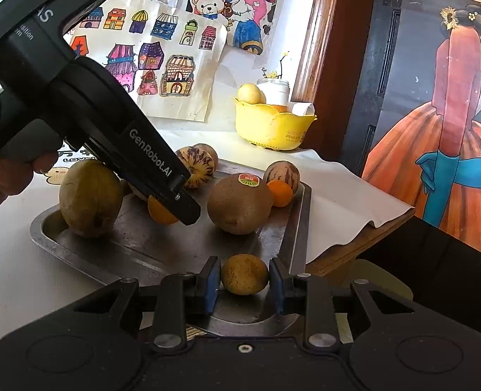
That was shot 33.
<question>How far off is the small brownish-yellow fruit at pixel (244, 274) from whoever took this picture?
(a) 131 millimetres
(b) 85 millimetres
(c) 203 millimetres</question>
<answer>(a)</answer>
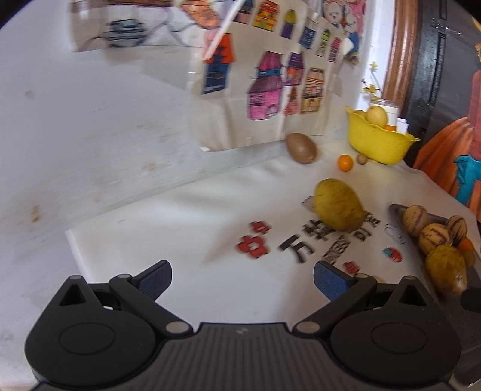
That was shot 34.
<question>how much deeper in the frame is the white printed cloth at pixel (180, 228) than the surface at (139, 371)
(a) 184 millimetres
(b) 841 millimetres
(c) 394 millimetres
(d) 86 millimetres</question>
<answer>(a)</answer>
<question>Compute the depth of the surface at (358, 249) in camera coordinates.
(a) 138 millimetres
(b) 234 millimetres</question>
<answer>(b)</answer>
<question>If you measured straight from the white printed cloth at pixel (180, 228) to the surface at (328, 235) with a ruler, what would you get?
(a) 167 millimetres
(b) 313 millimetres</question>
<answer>(a)</answer>
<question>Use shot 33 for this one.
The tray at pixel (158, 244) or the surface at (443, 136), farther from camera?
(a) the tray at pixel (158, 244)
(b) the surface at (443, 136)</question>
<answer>(b)</answer>
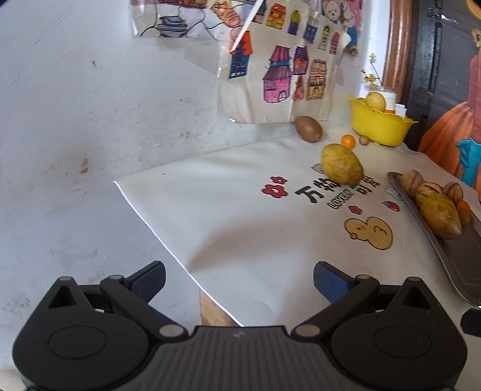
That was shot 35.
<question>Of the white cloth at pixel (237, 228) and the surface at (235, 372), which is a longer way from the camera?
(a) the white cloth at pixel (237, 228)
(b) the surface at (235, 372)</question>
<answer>(a)</answer>
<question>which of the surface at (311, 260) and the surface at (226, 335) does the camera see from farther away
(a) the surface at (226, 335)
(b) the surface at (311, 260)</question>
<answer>(b)</answer>
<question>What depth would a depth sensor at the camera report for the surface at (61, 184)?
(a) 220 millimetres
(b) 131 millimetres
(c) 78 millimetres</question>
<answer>(a)</answer>
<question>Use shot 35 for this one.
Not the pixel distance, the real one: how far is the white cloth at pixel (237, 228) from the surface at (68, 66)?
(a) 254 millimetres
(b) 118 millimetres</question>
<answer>(a)</answer>
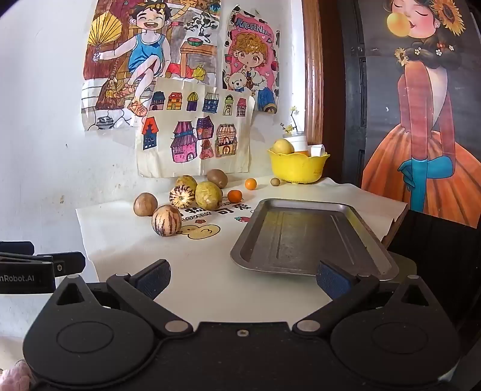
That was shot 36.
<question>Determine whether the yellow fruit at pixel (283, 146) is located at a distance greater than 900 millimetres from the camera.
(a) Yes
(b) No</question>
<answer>(b)</answer>
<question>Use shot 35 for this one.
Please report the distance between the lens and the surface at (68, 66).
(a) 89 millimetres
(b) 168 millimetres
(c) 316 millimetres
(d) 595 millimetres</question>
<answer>(b)</answer>
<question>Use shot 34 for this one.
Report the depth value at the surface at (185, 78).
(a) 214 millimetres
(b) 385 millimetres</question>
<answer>(a)</answer>
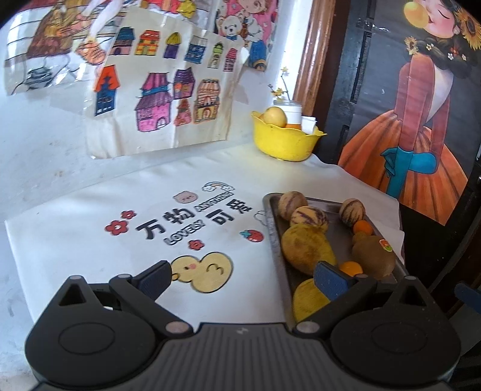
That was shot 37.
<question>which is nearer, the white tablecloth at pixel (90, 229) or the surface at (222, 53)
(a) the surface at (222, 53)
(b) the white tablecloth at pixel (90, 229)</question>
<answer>(b)</answer>
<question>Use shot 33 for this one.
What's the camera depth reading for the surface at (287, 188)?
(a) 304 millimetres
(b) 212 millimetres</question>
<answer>(a)</answer>
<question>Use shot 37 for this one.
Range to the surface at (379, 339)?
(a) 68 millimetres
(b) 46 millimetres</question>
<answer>(b)</answer>
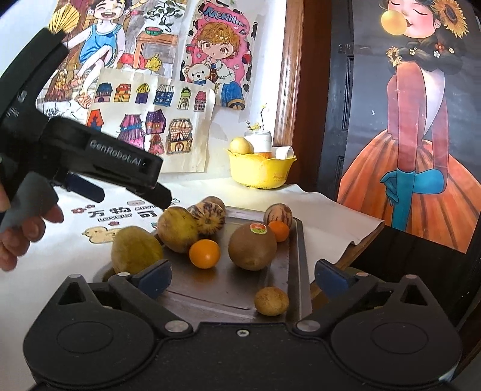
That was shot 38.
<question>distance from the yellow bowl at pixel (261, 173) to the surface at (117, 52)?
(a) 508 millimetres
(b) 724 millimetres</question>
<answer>(a)</answer>
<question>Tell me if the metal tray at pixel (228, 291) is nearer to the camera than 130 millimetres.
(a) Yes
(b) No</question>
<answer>(b)</answer>
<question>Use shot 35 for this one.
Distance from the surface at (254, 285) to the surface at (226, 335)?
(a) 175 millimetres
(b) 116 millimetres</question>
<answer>(b)</answer>
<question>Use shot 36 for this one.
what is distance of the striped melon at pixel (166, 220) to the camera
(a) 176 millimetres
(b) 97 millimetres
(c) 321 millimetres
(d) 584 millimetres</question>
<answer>(c)</answer>
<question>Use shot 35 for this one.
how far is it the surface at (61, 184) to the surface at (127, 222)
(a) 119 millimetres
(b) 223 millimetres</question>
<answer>(a)</answer>
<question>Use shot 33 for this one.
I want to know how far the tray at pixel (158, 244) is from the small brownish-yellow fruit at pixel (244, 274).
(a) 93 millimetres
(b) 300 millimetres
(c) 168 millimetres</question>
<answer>(a)</answer>
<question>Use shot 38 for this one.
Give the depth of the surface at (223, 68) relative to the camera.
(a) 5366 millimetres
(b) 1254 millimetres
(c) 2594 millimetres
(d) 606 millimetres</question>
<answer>(d)</answer>
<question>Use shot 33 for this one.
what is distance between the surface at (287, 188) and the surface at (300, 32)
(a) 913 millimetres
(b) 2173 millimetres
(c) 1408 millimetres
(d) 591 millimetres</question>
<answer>(d)</answer>
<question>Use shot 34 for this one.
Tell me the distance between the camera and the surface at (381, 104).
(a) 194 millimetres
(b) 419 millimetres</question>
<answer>(b)</answer>
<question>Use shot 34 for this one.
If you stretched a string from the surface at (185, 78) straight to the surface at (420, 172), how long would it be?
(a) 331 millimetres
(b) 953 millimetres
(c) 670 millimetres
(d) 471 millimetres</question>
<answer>(c)</answer>
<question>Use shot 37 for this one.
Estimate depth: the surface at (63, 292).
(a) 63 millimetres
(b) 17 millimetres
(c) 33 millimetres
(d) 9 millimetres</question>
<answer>(a)</answer>
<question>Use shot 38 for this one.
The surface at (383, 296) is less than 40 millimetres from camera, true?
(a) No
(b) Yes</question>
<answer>(a)</answer>
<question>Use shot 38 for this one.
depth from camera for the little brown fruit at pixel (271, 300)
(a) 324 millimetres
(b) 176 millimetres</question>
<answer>(b)</answer>
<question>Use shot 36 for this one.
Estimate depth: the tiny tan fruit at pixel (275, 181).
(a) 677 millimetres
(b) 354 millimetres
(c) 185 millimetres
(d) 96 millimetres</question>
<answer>(a)</answer>
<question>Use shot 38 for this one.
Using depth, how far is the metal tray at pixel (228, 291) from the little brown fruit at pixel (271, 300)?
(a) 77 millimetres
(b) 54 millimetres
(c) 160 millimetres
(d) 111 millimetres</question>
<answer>(b)</answer>
